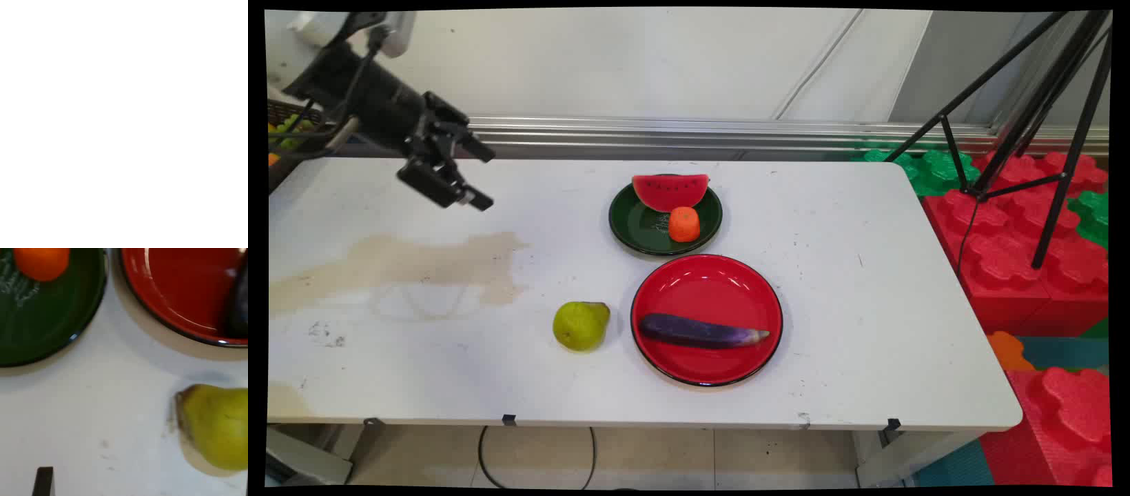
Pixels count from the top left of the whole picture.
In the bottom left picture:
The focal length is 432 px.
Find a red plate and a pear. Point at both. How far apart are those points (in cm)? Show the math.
Red plate: pixel (169, 288), depth ≈ 48.3 cm
Pear: pixel (227, 425), depth ≈ 38.5 cm
Gap in the image plane ≈ 14.9 cm
Depth gap = 48.3 - 38.5 = 9.8 cm
Straight-line distance = sqrt(gap in the image plane^2 + depth gap^2) = sqrt(14.9^2 + 9.8^2) = 17.8 cm
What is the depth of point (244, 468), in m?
0.40
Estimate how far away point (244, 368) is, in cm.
46.3
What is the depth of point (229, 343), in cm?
43.3
